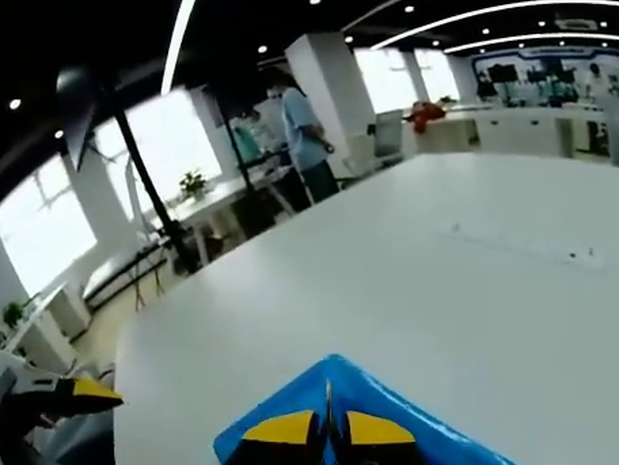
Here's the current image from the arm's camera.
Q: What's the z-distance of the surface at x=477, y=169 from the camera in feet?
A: around 2.2 feet
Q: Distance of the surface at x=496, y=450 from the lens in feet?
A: around 0.4 feet
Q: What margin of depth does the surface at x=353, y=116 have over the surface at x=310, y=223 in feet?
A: around 9.7 feet
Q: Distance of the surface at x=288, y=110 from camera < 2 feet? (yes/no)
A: no
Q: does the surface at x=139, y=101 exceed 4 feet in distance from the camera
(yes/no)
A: yes
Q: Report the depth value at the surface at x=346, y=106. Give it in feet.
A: around 11.8 feet
